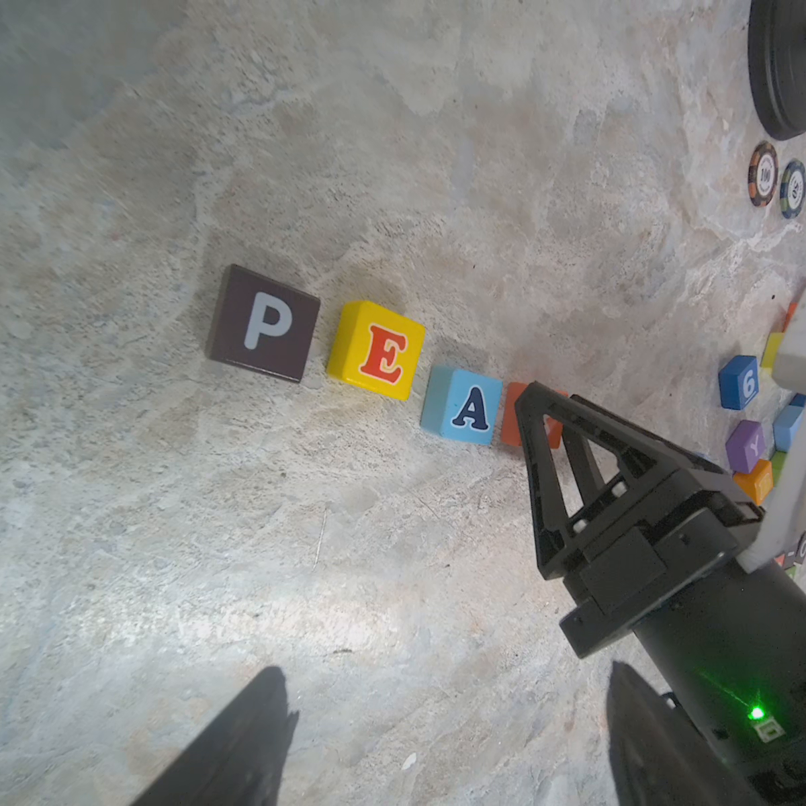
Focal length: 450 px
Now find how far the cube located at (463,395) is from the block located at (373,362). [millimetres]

45

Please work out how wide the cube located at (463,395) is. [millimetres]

33

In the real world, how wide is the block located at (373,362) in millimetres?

32

